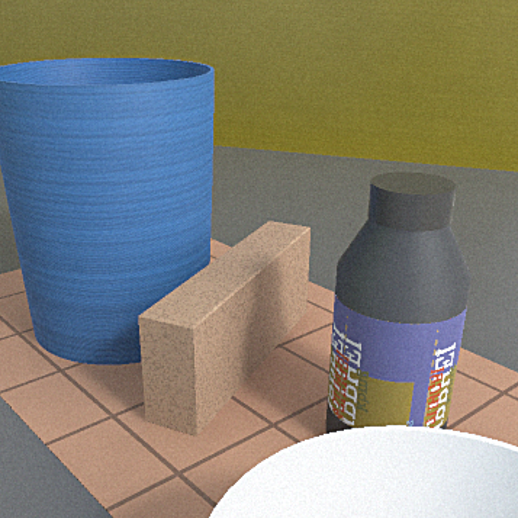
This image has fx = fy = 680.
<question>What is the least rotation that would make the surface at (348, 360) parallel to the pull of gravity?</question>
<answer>about 0°</answer>
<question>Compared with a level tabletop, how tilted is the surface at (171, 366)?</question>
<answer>about 90°</answer>
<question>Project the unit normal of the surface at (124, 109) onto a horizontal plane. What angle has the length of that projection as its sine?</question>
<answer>about 89°</answer>
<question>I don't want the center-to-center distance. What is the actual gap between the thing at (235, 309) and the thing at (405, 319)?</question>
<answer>about 45 mm</answer>
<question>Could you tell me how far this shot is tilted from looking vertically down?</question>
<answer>about 68°</answer>
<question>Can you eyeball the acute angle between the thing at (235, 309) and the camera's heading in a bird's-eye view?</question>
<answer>about 24°</answer>
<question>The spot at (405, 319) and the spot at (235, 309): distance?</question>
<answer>about 83 mm</answer>
